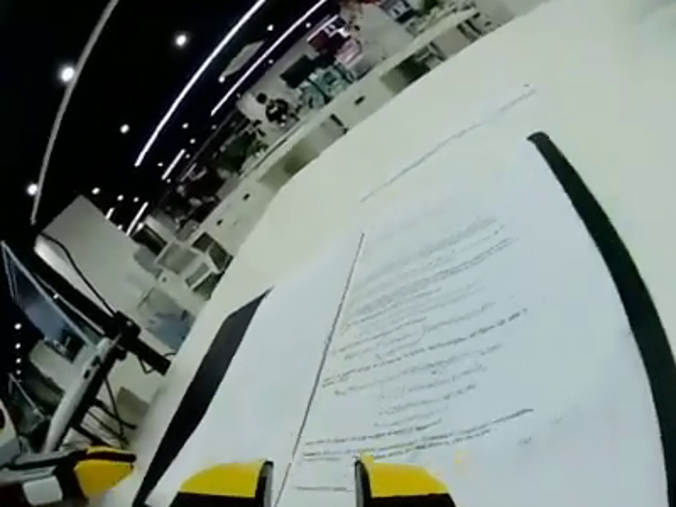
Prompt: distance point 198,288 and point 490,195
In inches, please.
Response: 135.5 inches

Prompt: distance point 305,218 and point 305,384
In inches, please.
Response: 16.2 inches

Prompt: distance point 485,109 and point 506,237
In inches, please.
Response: 11.0 inches

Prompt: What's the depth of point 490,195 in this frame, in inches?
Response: 9.6 inches

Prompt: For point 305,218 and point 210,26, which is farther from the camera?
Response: Point 210,26

